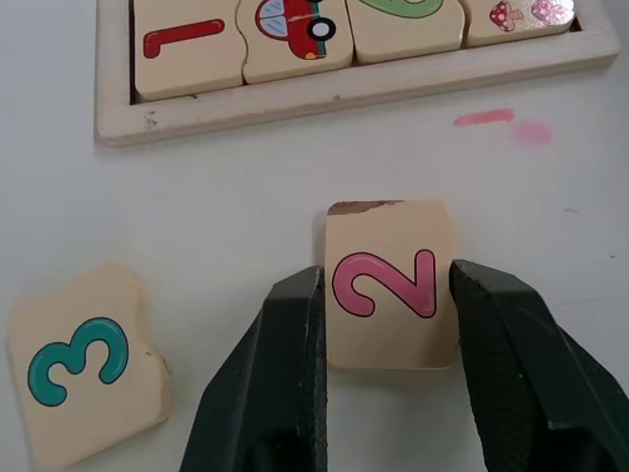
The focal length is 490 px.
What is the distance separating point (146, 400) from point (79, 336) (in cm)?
2.0

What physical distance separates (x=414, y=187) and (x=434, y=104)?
0.02 m

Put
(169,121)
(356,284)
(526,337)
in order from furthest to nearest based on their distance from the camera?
(169,121)
(356,284)
(526,337)

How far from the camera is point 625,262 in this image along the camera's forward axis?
3.92 inches

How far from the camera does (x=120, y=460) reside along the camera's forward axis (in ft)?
0.32

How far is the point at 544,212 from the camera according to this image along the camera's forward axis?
10.5cm

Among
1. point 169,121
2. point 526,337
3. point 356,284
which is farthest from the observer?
point 169,121

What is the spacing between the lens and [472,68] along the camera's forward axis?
11.6 centimetres

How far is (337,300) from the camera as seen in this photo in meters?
0.10

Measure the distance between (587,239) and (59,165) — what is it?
0.12 meters

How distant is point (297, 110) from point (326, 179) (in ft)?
0.06

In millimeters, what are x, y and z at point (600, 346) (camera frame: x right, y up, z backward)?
(58, -22, -95)

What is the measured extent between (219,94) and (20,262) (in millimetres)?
59

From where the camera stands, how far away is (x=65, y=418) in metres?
0.10

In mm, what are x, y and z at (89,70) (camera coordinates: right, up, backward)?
(-57, 42, -127)

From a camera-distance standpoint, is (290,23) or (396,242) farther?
(290,23)

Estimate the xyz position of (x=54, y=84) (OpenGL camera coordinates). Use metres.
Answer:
(-0.066, 0.039, -0.127)

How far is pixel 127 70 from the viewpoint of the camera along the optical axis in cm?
12.5

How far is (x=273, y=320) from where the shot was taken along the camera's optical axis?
7.7 centimetres

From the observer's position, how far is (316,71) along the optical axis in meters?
0.12

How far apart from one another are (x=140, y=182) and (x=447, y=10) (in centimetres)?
8.6
